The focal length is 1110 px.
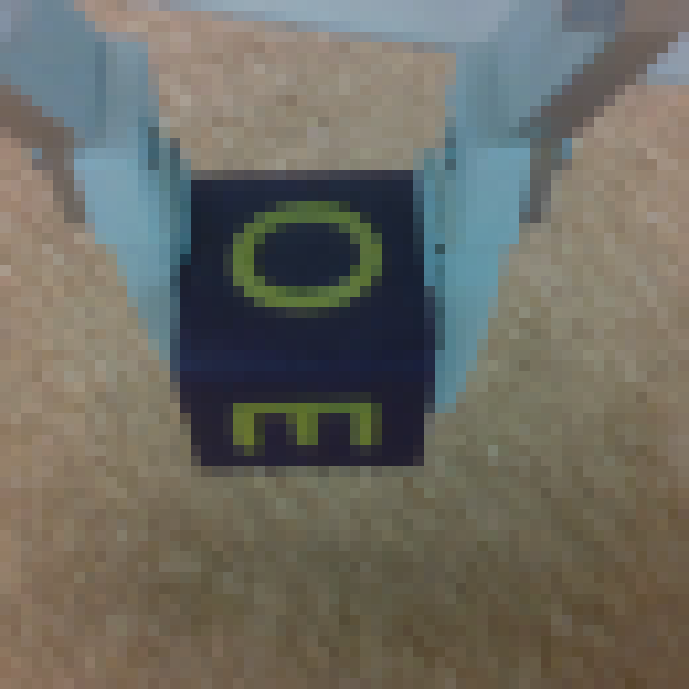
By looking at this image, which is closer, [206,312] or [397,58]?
[206,312]

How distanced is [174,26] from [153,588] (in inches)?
7.50

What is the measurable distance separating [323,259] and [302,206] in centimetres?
1.1

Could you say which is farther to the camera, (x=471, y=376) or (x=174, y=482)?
(x=471, y=376)

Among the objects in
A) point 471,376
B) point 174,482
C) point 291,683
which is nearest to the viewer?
point 291,683

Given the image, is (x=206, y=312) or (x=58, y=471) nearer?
(x=206, y=312)

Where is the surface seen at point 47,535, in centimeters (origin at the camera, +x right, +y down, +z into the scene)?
(-6.9, 4.4, 26.1)

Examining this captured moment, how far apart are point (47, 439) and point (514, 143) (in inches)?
6.80

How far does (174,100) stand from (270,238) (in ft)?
0.624

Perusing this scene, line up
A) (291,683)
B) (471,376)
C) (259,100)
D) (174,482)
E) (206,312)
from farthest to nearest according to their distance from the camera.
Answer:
(259,100) → (471,376) → (174,482) → (291,683) → (206,312)

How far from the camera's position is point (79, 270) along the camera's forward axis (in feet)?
0.994

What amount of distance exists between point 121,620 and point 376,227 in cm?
12.5

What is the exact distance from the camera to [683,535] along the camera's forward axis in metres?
0.270

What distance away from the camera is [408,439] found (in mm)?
178

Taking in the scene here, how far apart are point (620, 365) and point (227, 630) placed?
0.406ft

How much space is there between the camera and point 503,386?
0.951 feet

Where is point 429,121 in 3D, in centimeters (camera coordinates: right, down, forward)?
(2.6, -6.8, 34.0)

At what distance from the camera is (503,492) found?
0.272 meters

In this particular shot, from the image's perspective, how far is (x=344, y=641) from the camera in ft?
0.818

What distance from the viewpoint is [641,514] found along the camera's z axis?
0.272 meters

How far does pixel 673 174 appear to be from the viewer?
0.335 metres

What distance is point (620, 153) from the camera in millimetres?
338

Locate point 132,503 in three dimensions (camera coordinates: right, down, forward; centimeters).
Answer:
(-5.0, 3.8, 26.6)
